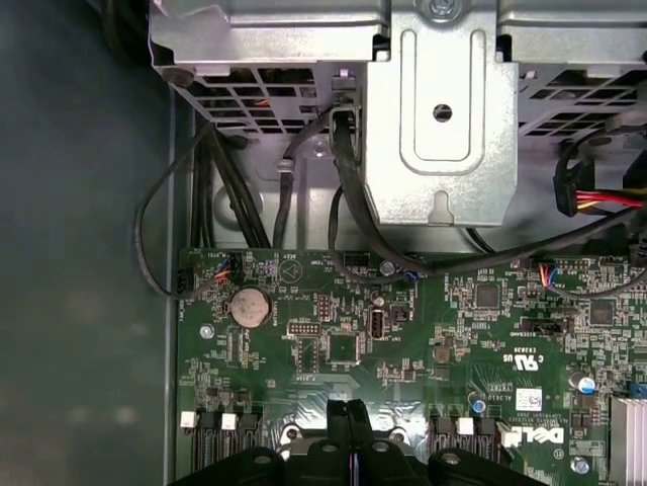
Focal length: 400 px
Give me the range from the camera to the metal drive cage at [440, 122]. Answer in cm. 12.8 cm.
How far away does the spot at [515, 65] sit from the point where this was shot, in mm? 126 mm.
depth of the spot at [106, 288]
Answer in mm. 154 mm.
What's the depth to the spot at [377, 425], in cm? 20.7 cm.
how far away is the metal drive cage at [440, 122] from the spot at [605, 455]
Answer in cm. 19.6 cm.
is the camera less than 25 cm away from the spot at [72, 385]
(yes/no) Yes.
